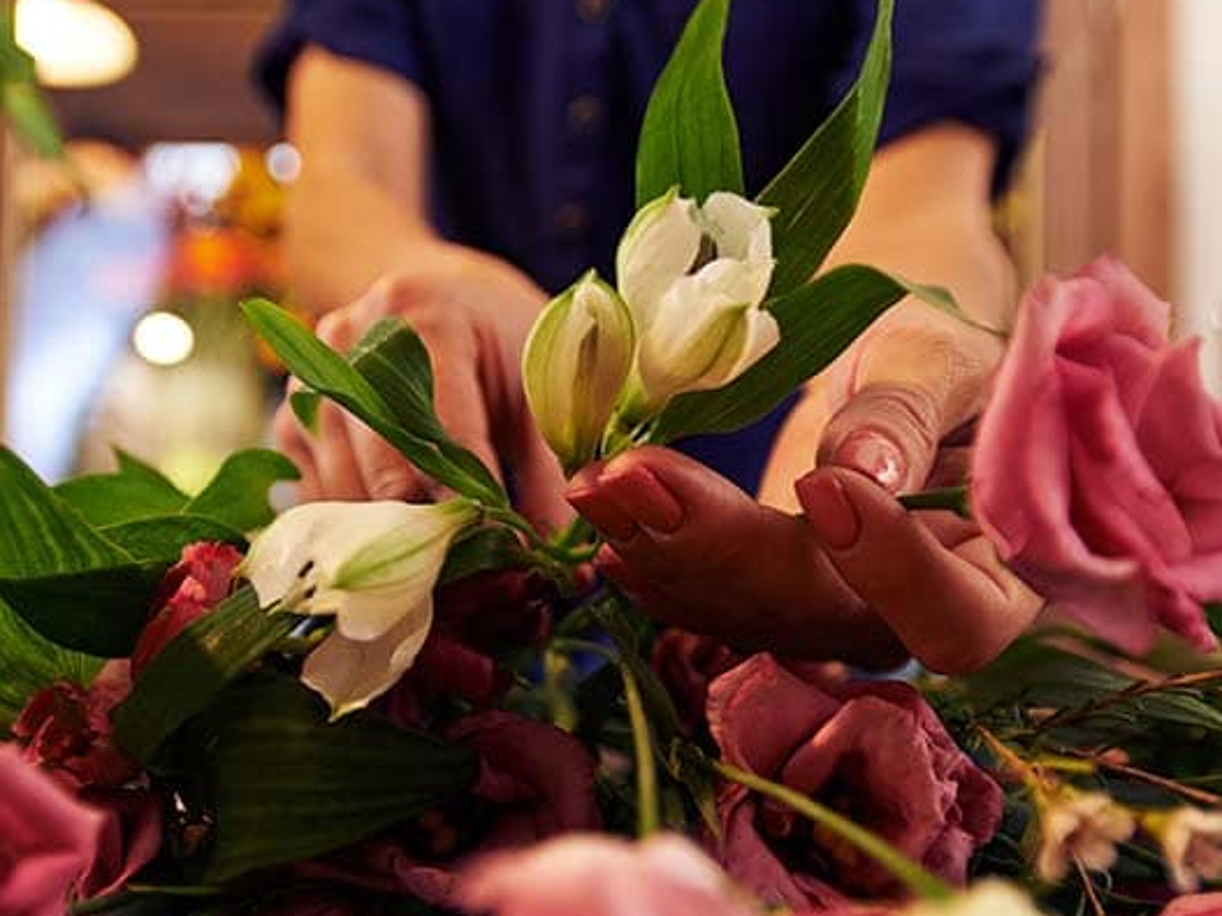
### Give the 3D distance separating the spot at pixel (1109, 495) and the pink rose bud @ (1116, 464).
roughly 0.5 centimeters

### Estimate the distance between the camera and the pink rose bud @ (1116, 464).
roughly 28.1 centimeters

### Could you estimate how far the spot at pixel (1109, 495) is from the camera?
roughly 28.2 centimeters

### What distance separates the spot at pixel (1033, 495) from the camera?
roughly 27.4 centimeters

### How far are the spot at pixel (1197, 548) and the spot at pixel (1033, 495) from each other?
roughly 3.7 centimeters

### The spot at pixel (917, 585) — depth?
roughly 31.0 centimeters

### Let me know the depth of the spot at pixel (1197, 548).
roughly 29.1 centimeters

